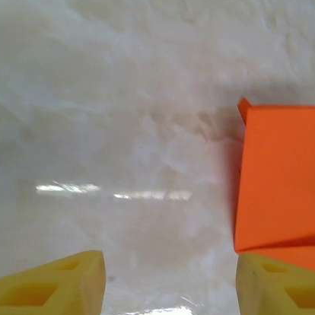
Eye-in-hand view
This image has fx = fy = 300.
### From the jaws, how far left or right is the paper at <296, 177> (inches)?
3.4 in to the right

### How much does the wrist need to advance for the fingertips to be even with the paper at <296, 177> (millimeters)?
112 mm

